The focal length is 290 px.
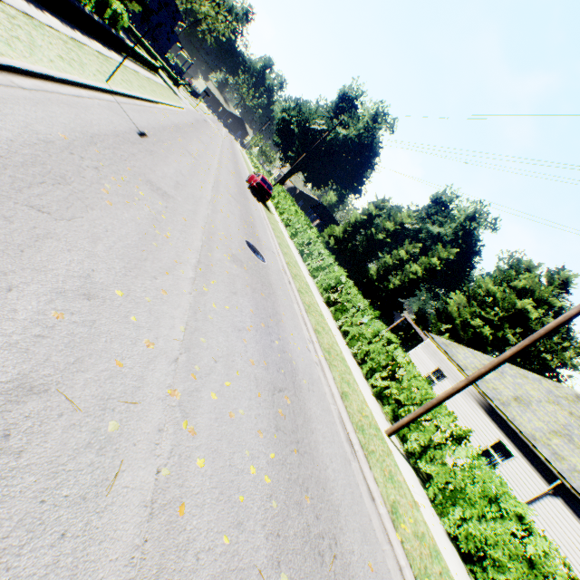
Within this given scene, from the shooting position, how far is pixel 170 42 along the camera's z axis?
52.0m

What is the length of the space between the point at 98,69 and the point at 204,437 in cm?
1290

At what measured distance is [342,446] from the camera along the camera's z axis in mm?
5715

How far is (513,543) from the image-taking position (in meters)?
5.95

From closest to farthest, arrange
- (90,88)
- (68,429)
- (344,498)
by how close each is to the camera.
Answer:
1. (68,429)
2. (344,498)
3. (90,88)

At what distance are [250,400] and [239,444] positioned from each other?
2.70 feet

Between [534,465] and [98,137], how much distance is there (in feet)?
66.5

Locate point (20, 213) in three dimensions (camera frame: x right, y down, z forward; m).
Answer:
(-2.97, -0.84, 3.19)

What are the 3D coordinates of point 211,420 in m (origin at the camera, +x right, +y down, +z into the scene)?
(-0.92, 1.52, 3.39)

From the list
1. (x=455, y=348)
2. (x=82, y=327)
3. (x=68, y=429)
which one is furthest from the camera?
(x=455, y=348)

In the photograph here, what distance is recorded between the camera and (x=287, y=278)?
12.5m

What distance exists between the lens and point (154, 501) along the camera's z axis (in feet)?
7.57

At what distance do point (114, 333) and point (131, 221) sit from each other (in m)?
2.66

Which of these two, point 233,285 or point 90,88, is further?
point 90,88

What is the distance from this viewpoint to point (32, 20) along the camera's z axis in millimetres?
7824

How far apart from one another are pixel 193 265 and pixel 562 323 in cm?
876

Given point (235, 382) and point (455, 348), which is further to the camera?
point (455, 348)

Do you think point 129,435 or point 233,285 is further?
point 233,285

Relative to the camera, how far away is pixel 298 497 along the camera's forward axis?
12.1ft

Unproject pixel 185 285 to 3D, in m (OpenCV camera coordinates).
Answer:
(-1.81, -0.09, 5.02)

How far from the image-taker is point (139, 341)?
3.31 meters

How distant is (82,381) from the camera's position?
2498 millimetres

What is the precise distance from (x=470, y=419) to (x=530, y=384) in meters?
4.92
